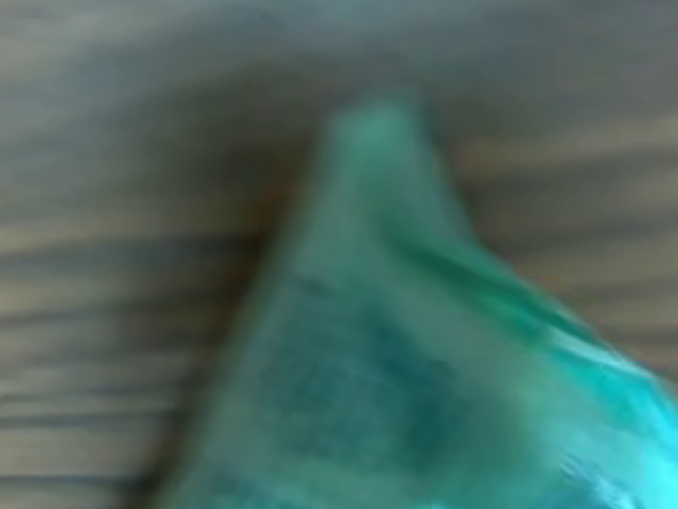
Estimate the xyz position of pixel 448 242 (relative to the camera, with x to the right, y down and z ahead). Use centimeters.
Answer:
(1.5, -0.1, 12.3)

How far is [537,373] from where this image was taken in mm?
122

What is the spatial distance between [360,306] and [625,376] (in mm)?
38

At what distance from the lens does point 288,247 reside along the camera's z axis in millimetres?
124

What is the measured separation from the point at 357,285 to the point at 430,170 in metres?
0.02

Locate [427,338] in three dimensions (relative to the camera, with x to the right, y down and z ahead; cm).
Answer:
(1.2, 1.2, 12.3)

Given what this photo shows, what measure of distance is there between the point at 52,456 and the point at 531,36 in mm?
91

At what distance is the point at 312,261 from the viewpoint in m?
0.12

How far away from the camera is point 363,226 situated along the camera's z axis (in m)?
0.12

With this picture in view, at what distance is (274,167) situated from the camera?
122 millimetres

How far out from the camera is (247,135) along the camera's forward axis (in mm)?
121

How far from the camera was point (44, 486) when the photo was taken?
0.13 m

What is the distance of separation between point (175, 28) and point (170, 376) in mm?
49

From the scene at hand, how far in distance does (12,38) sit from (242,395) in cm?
5.9

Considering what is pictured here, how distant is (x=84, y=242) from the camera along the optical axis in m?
0.12

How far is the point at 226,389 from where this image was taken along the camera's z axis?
0.414 ft

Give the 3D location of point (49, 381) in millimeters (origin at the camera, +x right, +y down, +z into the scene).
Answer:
(-43, 19, 126)
